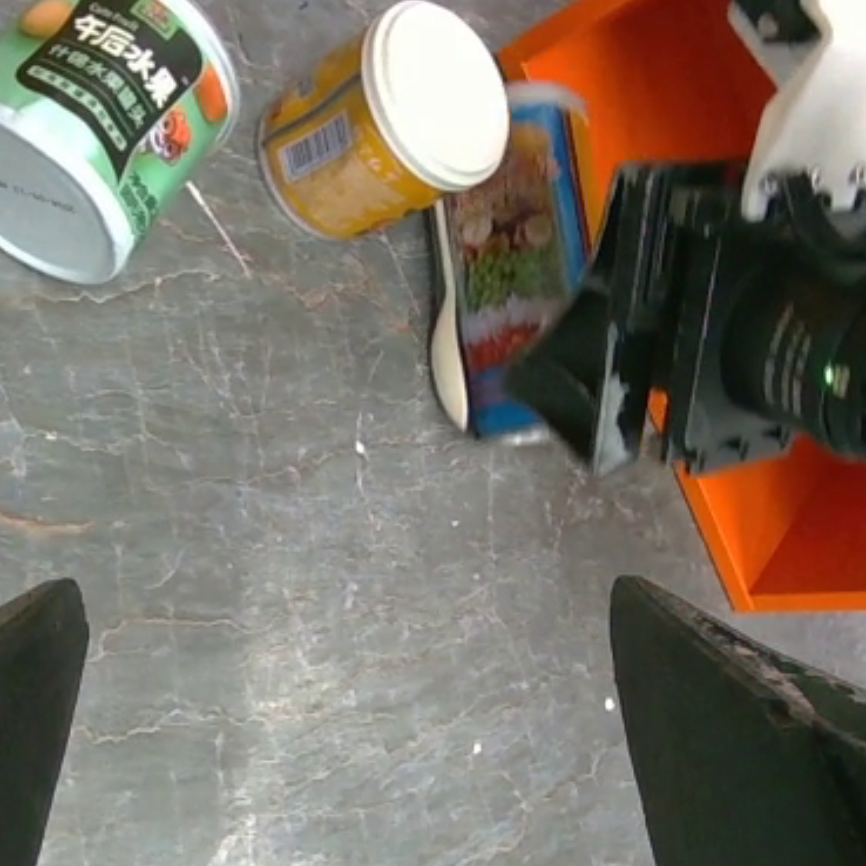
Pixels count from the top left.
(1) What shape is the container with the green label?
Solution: It is a cylinder with round, flat ends.
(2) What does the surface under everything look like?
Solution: It is a grey, marble-like surface with pale and brownish veins.
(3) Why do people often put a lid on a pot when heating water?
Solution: A lid traps heat and steam, so the water boils sooner.
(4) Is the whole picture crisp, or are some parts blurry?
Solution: Slightly soft, with some blurry parts
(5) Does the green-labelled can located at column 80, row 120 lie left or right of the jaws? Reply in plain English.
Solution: Left, I think.
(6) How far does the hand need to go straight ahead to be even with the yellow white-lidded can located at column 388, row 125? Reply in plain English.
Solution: I'd say 20.5cm.
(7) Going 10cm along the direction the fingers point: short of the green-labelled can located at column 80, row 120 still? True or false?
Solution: True
